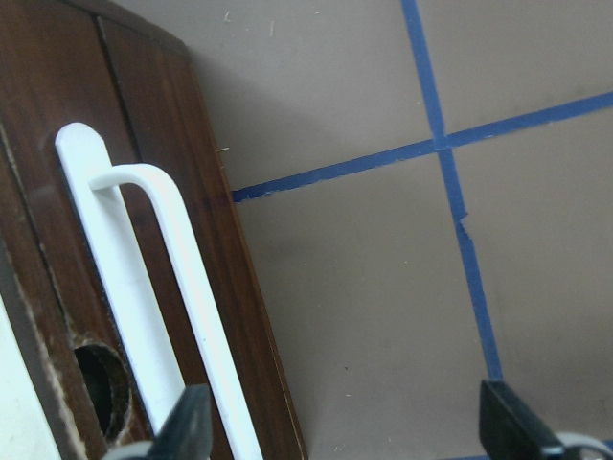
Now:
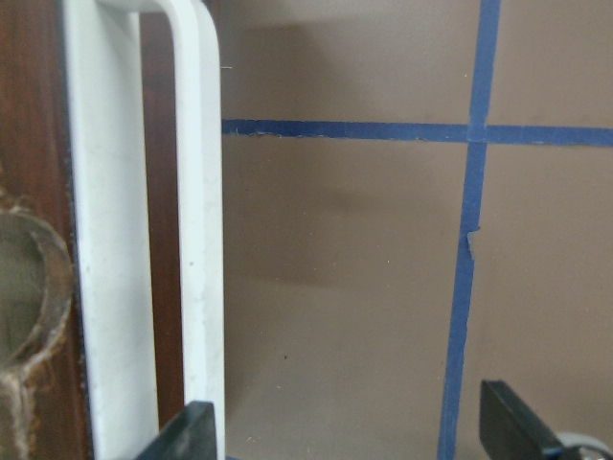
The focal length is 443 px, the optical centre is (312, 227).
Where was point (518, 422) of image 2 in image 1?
on the gripper
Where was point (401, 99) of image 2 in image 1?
[375, 133]
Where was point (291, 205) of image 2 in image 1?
[312, 243]
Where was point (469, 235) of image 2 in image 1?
[461, 221]
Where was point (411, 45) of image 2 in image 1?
[369, 91]
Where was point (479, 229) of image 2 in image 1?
[467, 214]
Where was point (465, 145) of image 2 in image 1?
[435, 154]
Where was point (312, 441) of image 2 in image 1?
[390, 430]
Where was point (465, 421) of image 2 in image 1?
[507, 367]
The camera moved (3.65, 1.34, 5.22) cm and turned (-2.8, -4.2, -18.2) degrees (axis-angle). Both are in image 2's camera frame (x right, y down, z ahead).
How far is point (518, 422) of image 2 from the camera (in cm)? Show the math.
In image 1: it moves with the camera, so can't triangulate
Depth by eye: about 11.8 cm
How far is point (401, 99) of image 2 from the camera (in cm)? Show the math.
In image 1: (375, 133)
Lens distortion: small
Corrected for the turn = (375, 133) rotated by (2.8, 4.2, 18.2) degrees = (439, 139)
Shift in y = 139 - 99 = 40 px
Pixels from centre = 139 - 227 = -88 px
Depth = (focal length * move down - pixels from centre * move ahead) / shift = (443 * 1.34 - (-88) * 5.22) / 40 = (593.62 - (-459.36)) / 40 = 1052.98 / 40 = 26.3 cm
